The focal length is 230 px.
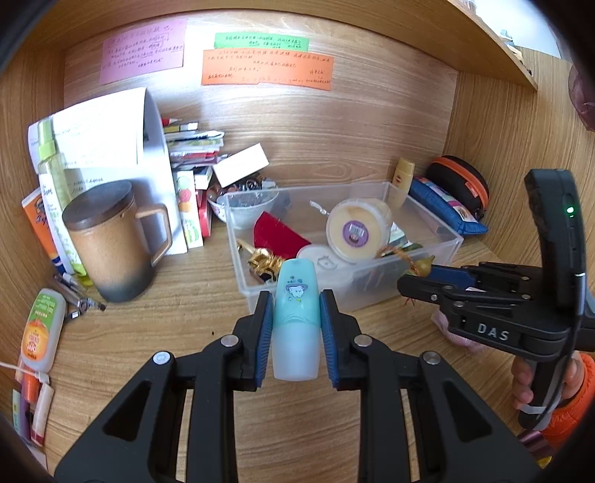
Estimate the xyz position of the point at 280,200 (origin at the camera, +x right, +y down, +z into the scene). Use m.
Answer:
(-0.022, -0.052, 0.300)

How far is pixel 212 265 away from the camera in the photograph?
10.70 inches

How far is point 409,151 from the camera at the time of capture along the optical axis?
43.2 cm

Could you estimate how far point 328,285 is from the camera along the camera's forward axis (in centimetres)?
17.6

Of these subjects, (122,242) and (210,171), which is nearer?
(122,242)

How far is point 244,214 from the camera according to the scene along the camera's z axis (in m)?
0.298

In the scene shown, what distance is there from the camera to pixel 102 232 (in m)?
0.150

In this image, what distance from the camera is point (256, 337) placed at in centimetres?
8.0

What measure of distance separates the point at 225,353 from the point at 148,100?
0.663 feet

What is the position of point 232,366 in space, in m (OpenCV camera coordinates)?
(-0.022, 0.043, 0.068)

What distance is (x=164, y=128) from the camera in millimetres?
241

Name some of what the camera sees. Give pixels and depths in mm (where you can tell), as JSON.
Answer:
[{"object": "lidded brown mug", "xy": [112, 242], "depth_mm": 162}, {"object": "pale teal bottle", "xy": [296, 327], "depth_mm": 103}, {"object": "clear plastic box", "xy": [238, 245]}]

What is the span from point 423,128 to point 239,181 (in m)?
0.408

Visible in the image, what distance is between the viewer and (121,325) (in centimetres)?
17.7

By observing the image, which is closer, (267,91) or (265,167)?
(267,91)

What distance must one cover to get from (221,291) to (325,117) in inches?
12.59

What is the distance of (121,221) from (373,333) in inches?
10.67
